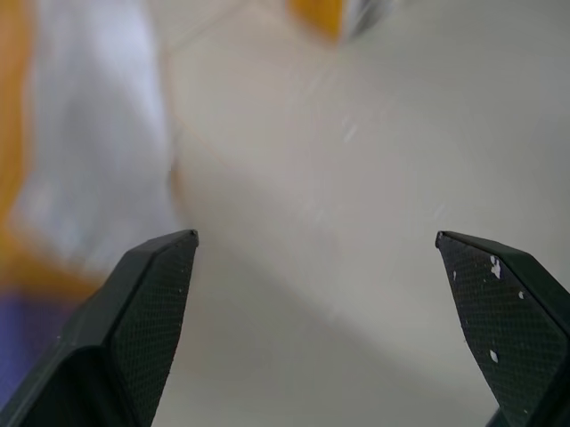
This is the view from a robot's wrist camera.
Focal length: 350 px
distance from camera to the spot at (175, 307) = 8 cm
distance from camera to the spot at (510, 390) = 7 cm
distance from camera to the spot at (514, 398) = 7 cm
